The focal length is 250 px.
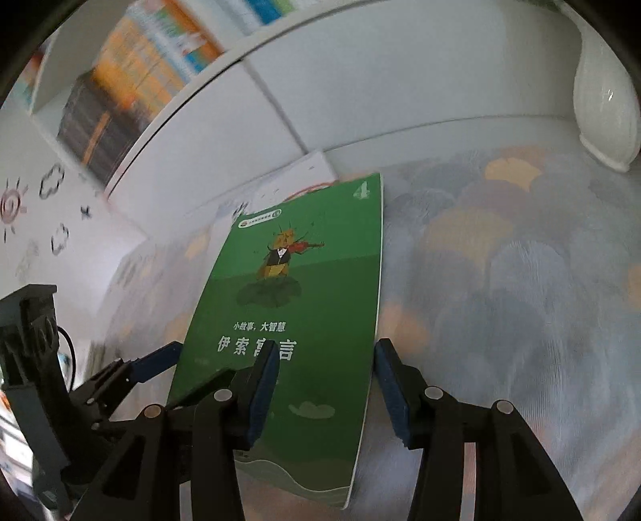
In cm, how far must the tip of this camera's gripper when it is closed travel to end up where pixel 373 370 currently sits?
3.0

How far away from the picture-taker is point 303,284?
0.174m

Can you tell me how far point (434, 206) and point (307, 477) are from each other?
0.199 meters

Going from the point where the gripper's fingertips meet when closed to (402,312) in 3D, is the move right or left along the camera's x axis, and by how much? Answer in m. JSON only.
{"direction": "right", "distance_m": 0.044}

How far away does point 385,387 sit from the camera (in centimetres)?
9.7

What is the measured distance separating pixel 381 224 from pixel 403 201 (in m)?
0.034

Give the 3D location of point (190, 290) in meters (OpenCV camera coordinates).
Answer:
(-0.145, 0.013, 0.247)

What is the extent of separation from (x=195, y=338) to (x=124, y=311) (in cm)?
24.4

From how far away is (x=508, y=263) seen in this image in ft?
0.393

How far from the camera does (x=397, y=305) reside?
13.6 cm

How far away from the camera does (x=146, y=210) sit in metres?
0.417

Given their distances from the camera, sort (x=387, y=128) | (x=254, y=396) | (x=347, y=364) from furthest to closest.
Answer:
(x=387, y=128) → (x=347, y=364) → (x=254, y=396)

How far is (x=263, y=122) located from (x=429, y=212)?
23.7 cm

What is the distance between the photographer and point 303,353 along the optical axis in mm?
143

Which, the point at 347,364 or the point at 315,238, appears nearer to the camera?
the point at 347,364

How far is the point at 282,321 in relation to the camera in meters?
0.163

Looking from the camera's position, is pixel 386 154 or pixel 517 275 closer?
pixel 517 275

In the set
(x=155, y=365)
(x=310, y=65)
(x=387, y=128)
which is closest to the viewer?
(x=155, y=365)

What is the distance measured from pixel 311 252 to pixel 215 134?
25.1 cm

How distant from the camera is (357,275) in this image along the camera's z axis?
160mm

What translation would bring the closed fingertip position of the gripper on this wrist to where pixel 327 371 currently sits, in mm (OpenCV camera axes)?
(2, 15, 3)

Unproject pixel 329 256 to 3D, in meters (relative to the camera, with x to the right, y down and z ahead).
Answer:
(0.005, -0.016, 0.179)

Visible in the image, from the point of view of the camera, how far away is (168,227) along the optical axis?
0.451 m

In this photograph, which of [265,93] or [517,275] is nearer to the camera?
[517,275]

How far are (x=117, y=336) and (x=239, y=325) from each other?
0.258 metres

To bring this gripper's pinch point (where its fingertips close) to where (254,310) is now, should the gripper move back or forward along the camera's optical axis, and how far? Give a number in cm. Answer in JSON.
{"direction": "forward", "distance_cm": 4.9}

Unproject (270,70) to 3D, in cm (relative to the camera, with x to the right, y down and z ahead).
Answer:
(-6.0, -24.4, 20.9)
